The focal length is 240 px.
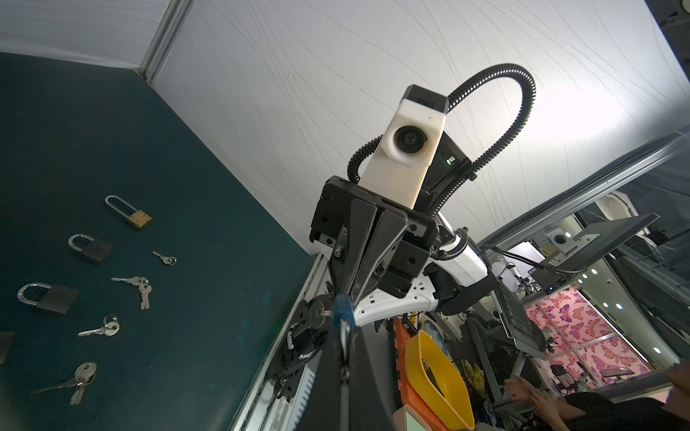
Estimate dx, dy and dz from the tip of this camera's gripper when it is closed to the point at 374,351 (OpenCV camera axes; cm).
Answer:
(10.2, 35.4, 62.9)

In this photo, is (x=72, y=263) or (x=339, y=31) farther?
(x=339, y=31)

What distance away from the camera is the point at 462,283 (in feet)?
1.469

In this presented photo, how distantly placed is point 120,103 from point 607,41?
42.59 inches

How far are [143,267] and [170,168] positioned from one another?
24.8cm

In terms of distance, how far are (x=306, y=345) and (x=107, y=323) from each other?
1.072 ft

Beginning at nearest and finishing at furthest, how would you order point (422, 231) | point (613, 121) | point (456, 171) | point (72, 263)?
point (422, 231), point (456, 171), point (72, 263), point (613, 121)

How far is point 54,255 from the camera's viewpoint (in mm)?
338

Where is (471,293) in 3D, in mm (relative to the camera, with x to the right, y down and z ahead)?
(248, 153, 457)

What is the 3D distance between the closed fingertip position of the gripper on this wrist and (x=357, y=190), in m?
0.127

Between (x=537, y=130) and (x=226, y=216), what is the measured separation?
2.587 ft

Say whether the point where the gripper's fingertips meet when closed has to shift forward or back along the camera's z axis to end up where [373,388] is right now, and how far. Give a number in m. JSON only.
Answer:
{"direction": "back", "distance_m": 0.029}

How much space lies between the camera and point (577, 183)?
60.5 cm

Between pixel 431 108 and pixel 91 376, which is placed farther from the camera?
pixel 91 376

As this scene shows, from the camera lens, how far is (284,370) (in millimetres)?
480

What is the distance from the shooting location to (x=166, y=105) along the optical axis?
2.228 ft

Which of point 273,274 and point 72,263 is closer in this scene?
point 72,263

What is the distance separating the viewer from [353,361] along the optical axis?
0.075 meters

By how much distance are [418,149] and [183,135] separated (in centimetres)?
70.5

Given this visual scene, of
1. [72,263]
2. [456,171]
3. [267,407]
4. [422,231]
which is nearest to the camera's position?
[422,231]

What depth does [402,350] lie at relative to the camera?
74.8 cm

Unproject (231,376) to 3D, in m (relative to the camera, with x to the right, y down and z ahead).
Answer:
(-0.187, 0.272, 0.414)

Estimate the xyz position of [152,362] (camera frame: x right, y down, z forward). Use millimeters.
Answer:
(-273, 212, 350)

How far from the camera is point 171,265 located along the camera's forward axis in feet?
1.458

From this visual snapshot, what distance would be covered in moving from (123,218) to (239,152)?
375 millimetres

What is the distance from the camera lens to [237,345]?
1.476ft

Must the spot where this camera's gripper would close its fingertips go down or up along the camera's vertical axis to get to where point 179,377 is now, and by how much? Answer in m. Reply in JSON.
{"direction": "down", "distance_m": 0.189}
